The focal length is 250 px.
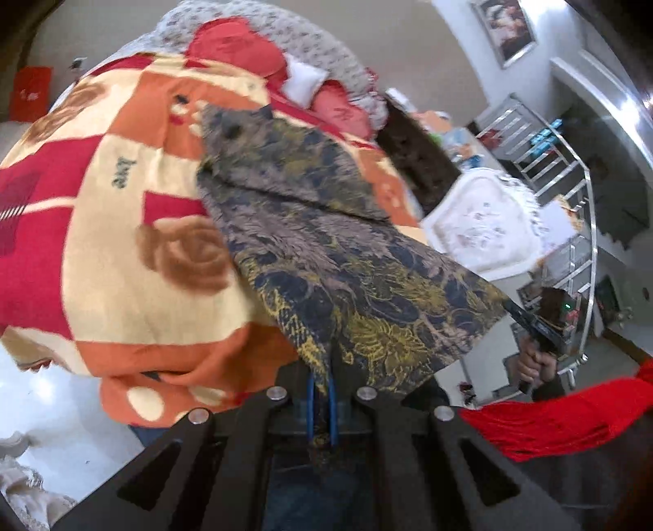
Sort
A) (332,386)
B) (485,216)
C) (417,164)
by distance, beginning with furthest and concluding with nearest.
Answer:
(417,164), (485,216), (332,386)

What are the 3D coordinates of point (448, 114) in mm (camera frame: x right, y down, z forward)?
(1203, -1490, 1668)

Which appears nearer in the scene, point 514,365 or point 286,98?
point 286,98

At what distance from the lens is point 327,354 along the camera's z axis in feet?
0.331

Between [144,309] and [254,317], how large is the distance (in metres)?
0.112

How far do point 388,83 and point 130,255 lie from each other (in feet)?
6.223

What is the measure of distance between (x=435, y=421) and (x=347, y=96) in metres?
1.435

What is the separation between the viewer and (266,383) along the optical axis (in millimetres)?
235

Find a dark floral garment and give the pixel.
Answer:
(327, 253)

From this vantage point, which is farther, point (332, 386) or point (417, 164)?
point (417, 164)

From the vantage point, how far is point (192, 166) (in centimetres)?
29.9

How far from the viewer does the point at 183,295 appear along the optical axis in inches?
8.39

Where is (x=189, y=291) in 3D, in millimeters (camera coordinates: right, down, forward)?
(-122, 12, 219)

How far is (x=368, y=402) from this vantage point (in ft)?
0.240

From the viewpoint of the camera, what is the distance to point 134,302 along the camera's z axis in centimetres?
17.2

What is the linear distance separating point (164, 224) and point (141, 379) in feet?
0.531

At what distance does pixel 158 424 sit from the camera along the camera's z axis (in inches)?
6.12

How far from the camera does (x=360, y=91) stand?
108.6 centimetres
